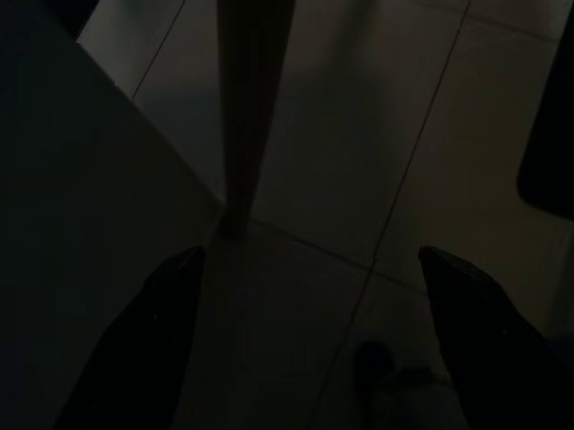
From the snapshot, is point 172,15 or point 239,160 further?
point 172,15

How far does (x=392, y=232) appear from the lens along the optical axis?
2.176 ft

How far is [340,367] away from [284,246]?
23.4 centimetres

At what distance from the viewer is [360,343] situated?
62.6cm

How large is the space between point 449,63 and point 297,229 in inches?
18.82

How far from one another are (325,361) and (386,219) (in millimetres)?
280

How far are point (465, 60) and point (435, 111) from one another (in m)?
0.140

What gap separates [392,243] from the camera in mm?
659

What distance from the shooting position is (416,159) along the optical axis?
2.273ft

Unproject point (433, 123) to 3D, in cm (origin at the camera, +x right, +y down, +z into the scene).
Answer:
(29.2, -18.6, 71.0)

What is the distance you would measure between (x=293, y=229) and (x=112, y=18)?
640mm

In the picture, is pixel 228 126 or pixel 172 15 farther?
pixel 172 15

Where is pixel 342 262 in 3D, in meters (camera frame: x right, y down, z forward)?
(0.100, 0.086, 0.656)

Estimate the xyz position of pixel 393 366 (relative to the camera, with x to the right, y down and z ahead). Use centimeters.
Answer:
(18.3, 26.1, 61.5)

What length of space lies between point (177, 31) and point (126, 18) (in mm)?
130

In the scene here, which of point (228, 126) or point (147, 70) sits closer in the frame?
point (228, 126)

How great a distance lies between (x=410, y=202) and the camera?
2.212 feet

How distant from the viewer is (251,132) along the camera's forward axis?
12.14 inches

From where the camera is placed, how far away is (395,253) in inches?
25.80

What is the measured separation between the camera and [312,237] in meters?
0.666

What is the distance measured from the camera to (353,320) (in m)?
0.635
